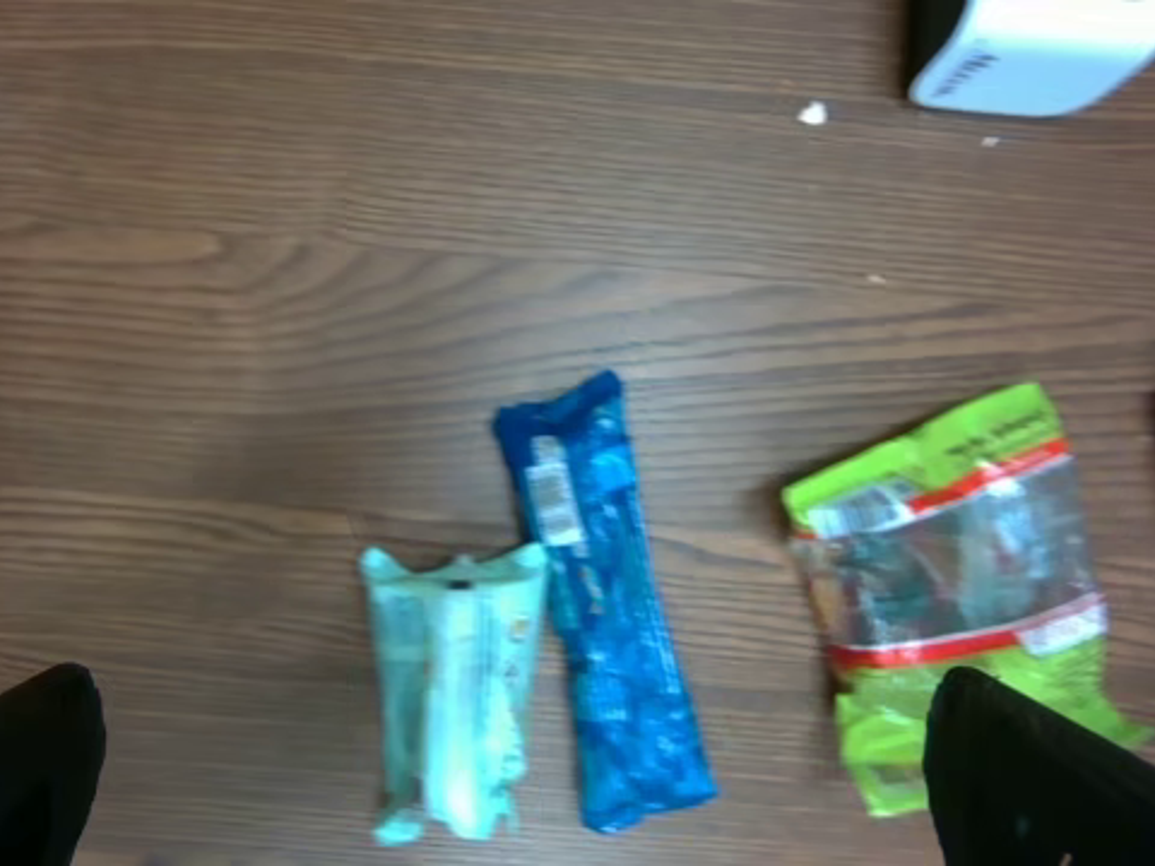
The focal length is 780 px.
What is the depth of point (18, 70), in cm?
35.9
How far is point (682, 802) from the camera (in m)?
0.342
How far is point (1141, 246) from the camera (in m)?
0.383
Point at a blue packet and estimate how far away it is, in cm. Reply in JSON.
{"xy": [648, 778], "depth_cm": 33.7}
